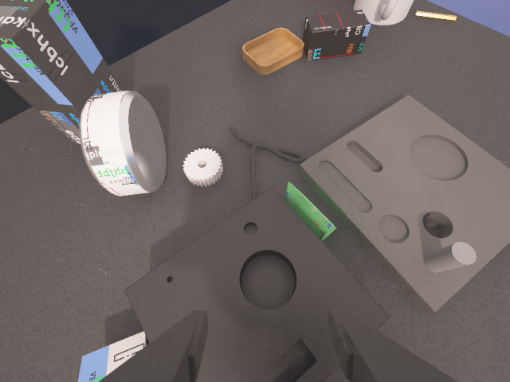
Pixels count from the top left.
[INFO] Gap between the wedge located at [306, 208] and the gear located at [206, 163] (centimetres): 6.9 centimetres
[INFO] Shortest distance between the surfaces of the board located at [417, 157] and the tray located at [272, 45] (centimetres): 12.7 centimetres
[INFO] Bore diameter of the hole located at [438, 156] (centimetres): 5.0 centimetres
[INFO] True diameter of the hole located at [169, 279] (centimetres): 0.4 centimetres
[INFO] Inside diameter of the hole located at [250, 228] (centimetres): 1.0 centimetres
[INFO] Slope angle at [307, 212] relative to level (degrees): 90°
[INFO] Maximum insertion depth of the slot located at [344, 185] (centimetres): 0.3 centimetres
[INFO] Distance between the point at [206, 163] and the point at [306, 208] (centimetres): 11.1 centimetres
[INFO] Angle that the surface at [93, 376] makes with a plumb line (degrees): 67°
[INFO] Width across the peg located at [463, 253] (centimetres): 1.5 centimetres
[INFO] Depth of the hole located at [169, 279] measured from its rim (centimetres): 0.4 centimetres
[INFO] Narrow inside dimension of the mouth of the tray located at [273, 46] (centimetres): 4.6 centimetres
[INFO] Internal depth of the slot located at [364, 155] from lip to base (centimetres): 0.7 centimetres
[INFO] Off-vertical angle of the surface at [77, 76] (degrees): 0°
